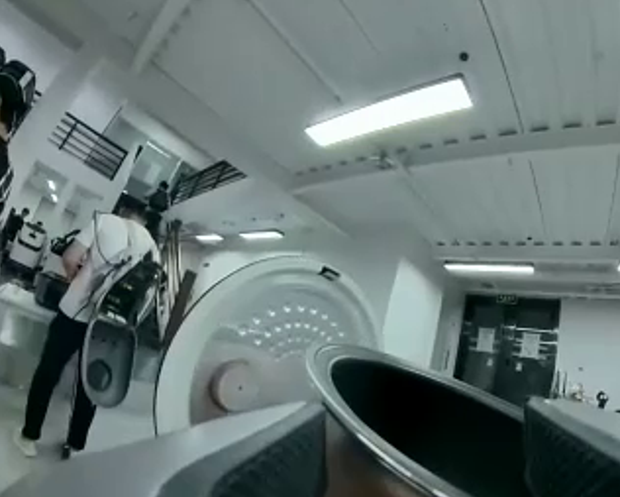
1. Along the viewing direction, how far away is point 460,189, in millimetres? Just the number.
2612
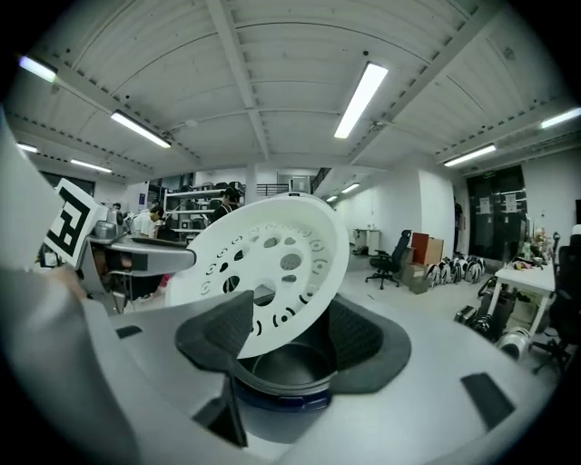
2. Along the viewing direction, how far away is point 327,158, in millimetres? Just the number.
3026
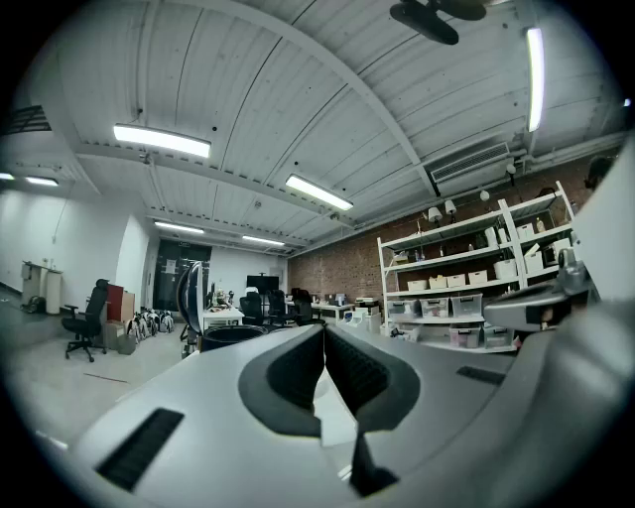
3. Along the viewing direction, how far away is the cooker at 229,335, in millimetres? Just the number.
560
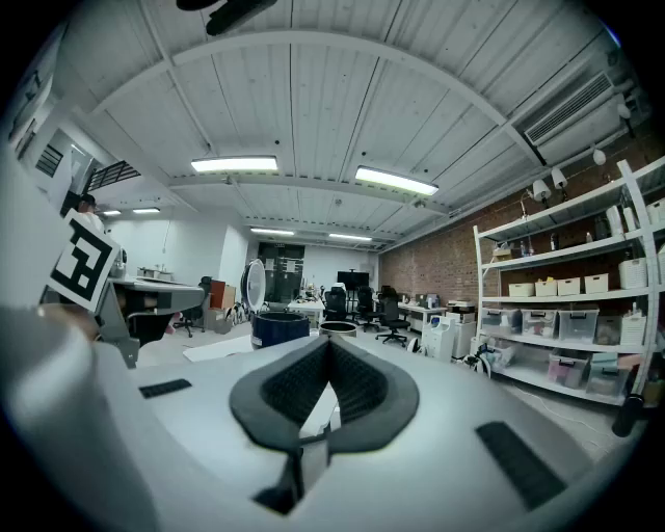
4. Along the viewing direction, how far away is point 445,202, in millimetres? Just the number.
2721
